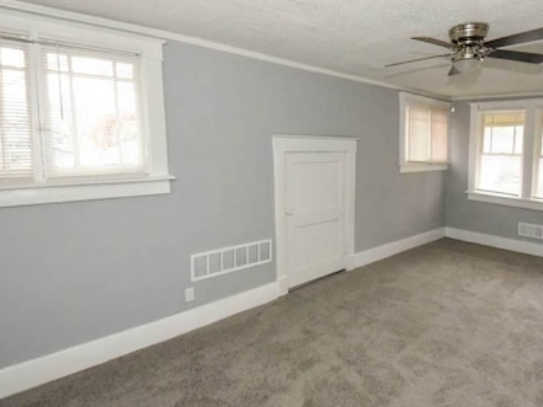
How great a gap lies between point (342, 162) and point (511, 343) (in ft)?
8.26

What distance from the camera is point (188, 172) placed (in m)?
3.14

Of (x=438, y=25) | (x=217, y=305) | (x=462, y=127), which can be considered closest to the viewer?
(x=438, y=25)

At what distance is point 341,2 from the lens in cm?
190

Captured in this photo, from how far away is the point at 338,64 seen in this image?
137 inches

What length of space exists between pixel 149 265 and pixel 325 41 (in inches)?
90.3

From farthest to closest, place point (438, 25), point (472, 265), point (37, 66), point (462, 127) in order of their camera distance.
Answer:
point (462, 127)
point (472, 265)
point (37, 66)
point (438, 25)

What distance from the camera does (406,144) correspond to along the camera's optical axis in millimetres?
4764

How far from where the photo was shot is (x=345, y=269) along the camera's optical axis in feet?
14.5

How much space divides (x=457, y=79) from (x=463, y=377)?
3162 mm

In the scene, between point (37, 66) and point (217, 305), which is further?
point (217, 305)

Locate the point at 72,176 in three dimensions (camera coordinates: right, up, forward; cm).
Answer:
(-131, 21, 275)

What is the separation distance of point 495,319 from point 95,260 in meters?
3.39

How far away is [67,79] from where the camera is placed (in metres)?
2.65

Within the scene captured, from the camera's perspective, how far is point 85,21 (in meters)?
2.59

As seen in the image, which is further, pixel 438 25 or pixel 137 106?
pixel 137 106

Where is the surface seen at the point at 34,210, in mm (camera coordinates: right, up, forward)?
(-1479, -17, 2673)

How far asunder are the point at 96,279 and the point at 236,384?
1.27m

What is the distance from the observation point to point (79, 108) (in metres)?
2.71

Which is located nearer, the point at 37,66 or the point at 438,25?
the point at 438,25

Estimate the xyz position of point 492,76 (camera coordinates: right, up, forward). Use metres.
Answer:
(2.52, 1.44, 3.37)

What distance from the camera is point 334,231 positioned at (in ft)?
13.9

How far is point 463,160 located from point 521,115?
1.12 metres
